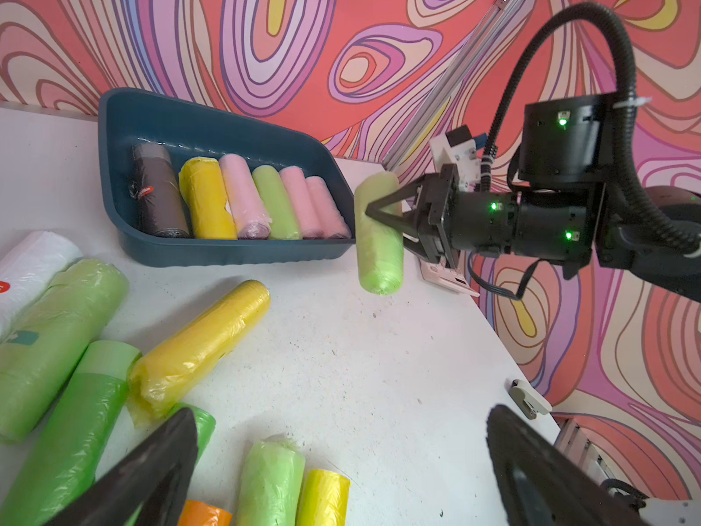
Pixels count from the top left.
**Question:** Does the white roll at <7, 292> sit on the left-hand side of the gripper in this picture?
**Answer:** yes

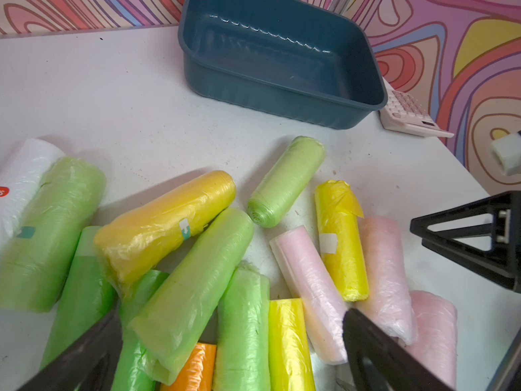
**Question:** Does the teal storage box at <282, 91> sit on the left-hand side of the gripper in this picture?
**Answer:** no

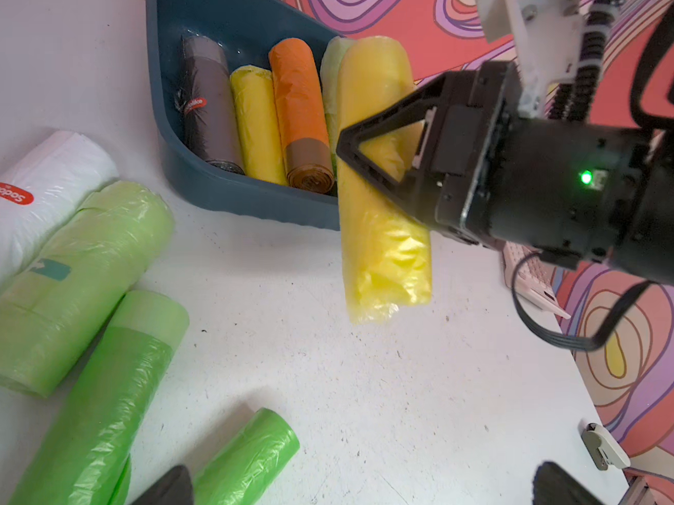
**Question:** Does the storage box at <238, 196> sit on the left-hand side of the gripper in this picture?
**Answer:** yes

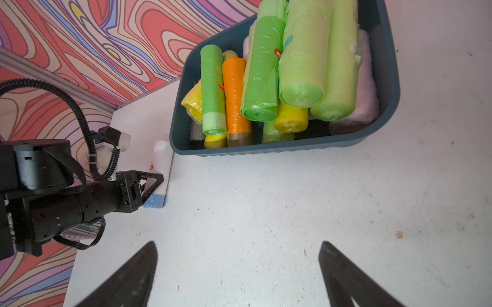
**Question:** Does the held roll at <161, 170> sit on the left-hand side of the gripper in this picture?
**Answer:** yes

